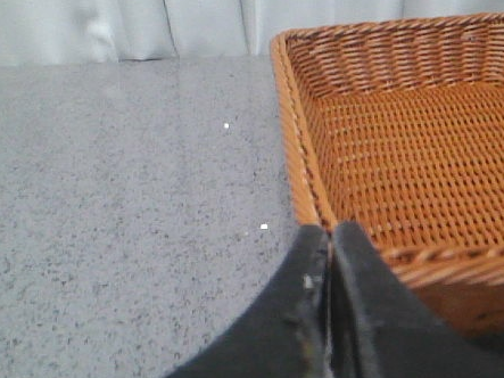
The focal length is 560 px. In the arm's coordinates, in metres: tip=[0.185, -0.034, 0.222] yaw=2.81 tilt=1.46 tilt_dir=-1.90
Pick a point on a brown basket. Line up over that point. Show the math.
Brown basket: pixel (473, 166)
Going straight down, the gripper lands: below the picture
Error right in the picture: about 0.102 m
Error up in the picture: about 0.232 m
Picture right, in the arm's axes = (cos(yaw), sin(yaw)) = (cos(2.81), sin(2.81)) = (-0.946, 0.326)
Picture up, in the arm's axes = (-sin(yaw), cos(yaw)) = (-0.326, -0.946)
Move = error right * picture right + error up * picture up = 0.102 * (-0.946, 0.326) + 0.232 * (-0.326, -0.946) = (-0.172, -0.186) m
New position = tip + move = (0.185, -0.034) + (-0.172, -0.186) = (0.013, -0.220) m
Distance to move = sqrt((-0.172)^2 + (-0.186)^2) = 0.253 m
Lined up to begin with (within 0.02 m)? 0.253 >= 0.02, so no
